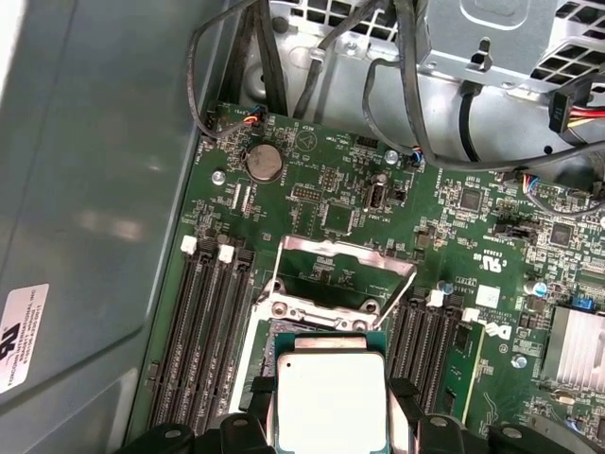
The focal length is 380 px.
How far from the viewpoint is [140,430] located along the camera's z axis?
0.208 m

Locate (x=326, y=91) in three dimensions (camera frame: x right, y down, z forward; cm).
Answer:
(1.5, -8.9, 23.6)

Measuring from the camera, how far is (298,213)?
0.216 m

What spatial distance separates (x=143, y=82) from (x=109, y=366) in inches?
4.94

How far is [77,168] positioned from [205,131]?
0.093 metres

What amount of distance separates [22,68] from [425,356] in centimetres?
21.5

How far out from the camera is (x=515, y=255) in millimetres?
220

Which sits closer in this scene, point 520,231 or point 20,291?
point 20,291

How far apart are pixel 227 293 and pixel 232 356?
35 millimetres

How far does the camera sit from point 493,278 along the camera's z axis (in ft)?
0.718

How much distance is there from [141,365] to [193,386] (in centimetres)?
3.2

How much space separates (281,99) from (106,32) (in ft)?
0.418

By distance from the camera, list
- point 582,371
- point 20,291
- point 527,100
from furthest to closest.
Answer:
point 527,100 > point 582,371 > point 20,291

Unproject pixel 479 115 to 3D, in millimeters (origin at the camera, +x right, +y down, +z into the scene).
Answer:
(113, -74, 236)

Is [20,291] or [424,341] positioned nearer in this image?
[20,291]

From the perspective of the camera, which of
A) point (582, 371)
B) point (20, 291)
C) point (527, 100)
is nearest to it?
point (20, 291)

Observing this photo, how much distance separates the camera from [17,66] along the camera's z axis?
8.2 cm

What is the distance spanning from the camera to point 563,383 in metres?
0.217

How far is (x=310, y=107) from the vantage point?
9.25 inches

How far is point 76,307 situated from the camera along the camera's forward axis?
13.1 centimetres

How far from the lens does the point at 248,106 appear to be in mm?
235

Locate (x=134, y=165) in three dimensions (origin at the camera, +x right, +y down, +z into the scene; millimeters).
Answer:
(-68, -27, 150)

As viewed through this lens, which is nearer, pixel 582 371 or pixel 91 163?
pixel 91 163
